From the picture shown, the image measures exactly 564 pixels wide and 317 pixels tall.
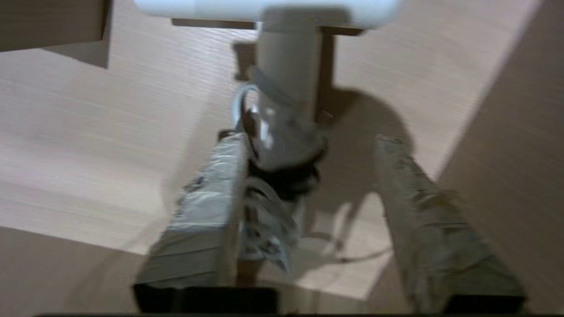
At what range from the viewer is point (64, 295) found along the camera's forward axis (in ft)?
0.70

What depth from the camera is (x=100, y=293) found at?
0.22 metres

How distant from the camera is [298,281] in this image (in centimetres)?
26.9

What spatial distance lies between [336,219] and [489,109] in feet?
0.42

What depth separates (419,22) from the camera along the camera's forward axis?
0.609 feet

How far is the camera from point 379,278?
0.26 meters

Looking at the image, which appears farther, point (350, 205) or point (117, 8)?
point (350, 205)

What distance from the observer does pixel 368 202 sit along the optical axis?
0.773 feet

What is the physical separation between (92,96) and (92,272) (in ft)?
0.44

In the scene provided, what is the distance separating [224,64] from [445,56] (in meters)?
0.14

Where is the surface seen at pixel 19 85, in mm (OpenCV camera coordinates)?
(-165, -46, 191)

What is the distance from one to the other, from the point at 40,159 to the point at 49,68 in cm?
6.6

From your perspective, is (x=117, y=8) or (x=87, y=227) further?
(x=87, y=227)

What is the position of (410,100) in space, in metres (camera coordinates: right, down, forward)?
(0.088, -0.039, 0.205)

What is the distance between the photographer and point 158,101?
0.20 metres

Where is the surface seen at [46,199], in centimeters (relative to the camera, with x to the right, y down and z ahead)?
(-17.5, 3.1, 22.5)

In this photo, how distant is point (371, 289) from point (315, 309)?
0.05m

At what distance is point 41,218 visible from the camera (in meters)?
0.23

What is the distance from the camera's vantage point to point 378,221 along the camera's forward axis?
0.798 feet

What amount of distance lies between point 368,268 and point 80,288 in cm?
22.7
